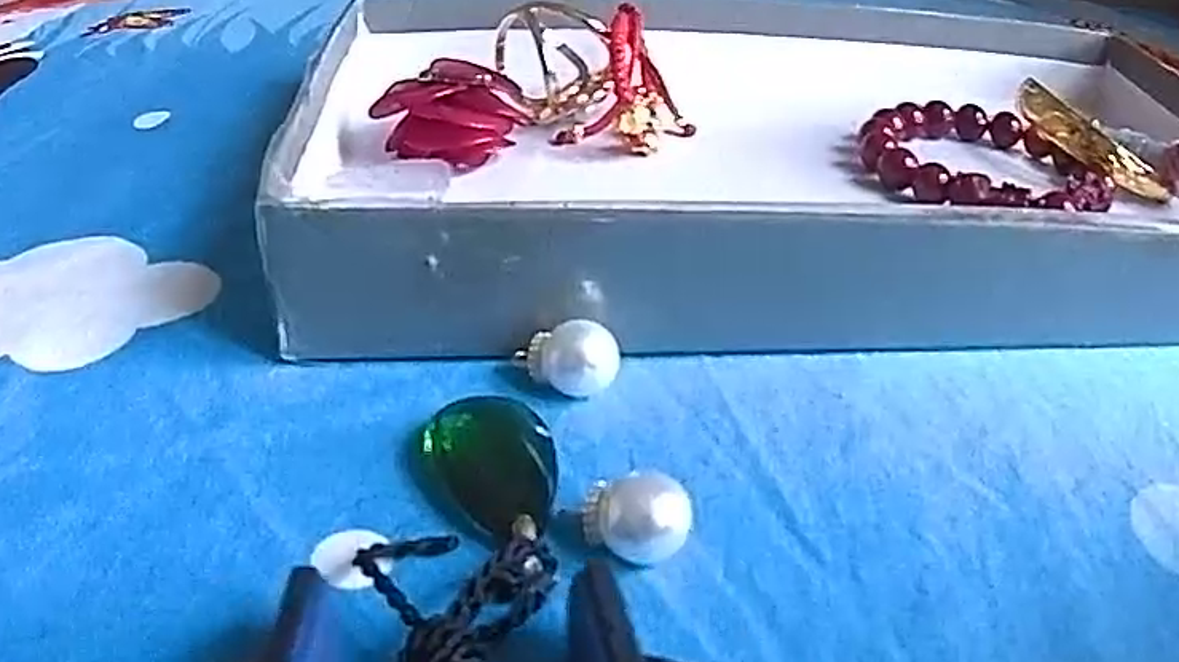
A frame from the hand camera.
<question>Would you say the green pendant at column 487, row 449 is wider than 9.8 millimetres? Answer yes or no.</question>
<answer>yes</answer>
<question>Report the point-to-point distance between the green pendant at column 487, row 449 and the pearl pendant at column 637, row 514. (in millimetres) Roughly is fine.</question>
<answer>30 millimetres</answer>
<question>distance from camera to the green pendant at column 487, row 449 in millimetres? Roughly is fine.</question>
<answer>158 millimetres</answer>
